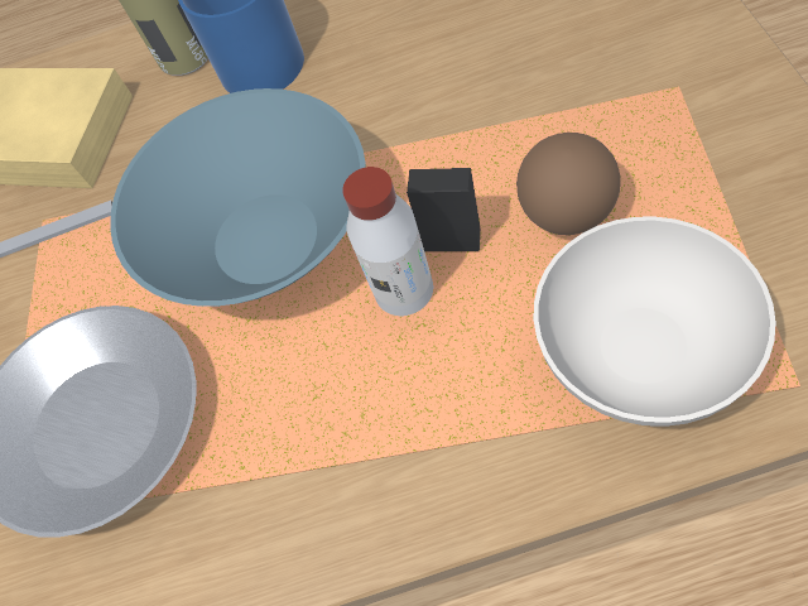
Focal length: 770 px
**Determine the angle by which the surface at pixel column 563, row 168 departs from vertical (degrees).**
roughly 69°

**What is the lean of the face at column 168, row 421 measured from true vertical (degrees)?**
roughly 60°

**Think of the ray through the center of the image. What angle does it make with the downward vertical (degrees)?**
roughly 30°

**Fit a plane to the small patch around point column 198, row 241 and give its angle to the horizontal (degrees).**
roughly 50°

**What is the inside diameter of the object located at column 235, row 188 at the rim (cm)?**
roughly 18 cm

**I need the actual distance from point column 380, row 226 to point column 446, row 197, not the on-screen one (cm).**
roughly 7 cm

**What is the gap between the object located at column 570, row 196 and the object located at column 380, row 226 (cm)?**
roughly 8 cm

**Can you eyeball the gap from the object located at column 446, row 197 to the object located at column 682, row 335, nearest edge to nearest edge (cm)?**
roughly 7 cm

